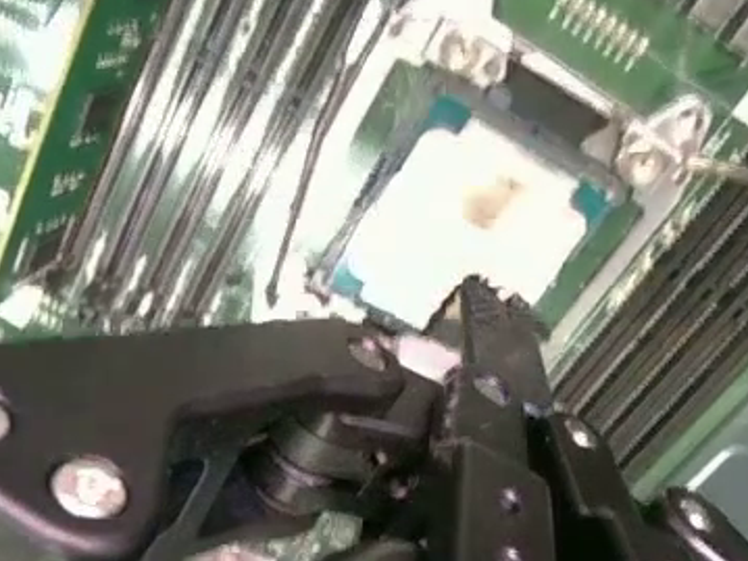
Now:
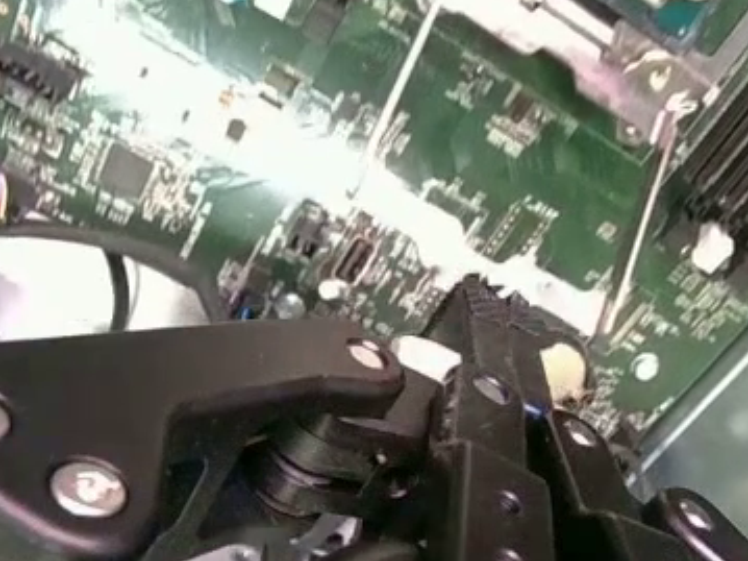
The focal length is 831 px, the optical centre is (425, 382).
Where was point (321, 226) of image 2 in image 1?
hidden
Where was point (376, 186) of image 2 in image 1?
hidden
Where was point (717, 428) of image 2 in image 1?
out of view
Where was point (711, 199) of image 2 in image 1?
hidden
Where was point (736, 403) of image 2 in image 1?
out of view
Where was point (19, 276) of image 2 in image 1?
out of view
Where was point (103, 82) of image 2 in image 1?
out of view
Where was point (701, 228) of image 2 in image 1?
hidden
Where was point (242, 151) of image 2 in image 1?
hidden
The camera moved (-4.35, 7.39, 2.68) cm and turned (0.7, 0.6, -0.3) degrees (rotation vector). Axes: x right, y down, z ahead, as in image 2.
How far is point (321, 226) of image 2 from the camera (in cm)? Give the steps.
Same point in image 1: hidden, so can't triangulate
Depth: about 21.0 cm
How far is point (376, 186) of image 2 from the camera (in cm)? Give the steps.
Same point in image 1: hidden, so can't triangulate
Depth: about 20.6 cm
